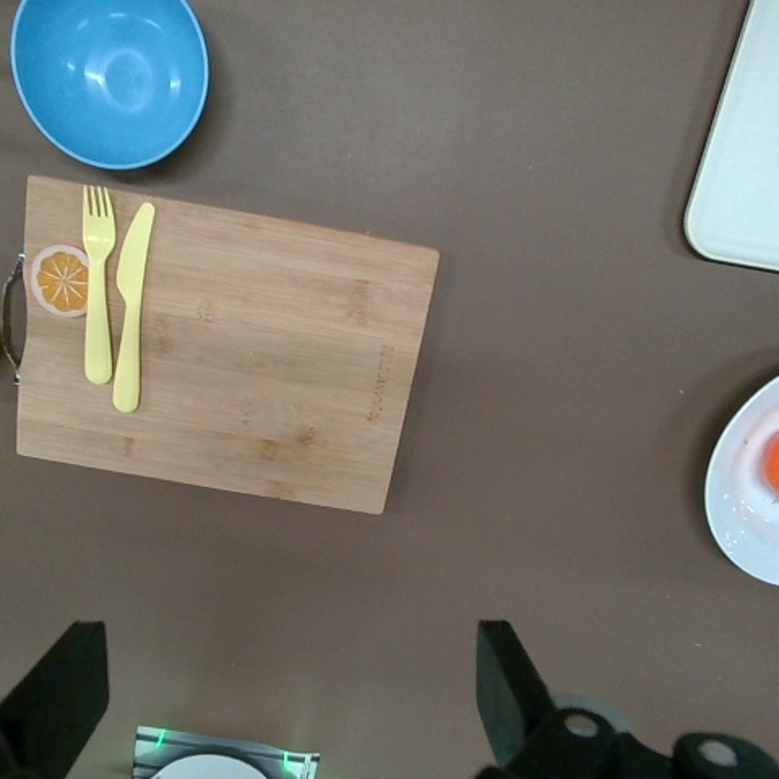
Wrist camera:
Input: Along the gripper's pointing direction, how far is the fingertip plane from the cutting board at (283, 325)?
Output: 0.363m
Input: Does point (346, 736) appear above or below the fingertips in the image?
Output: below
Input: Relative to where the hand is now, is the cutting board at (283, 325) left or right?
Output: left
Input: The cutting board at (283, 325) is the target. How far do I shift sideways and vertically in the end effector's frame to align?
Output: left by 0.031m / up by 0.089m
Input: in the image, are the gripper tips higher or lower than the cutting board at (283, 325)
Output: lower
